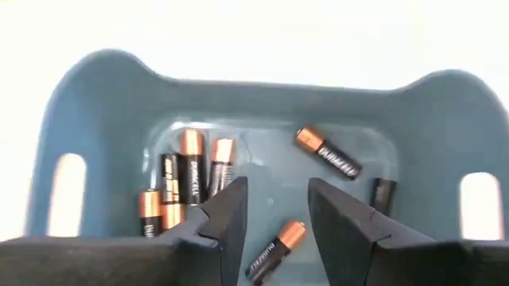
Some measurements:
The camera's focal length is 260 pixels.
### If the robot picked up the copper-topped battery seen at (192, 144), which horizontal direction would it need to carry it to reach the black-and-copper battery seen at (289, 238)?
Right.

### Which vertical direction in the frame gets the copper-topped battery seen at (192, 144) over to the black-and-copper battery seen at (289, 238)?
Down.

